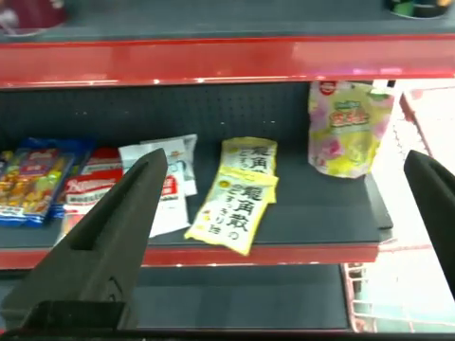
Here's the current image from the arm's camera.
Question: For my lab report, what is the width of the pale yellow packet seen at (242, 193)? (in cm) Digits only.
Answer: 12.2

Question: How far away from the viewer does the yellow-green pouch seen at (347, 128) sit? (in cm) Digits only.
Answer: 64.5

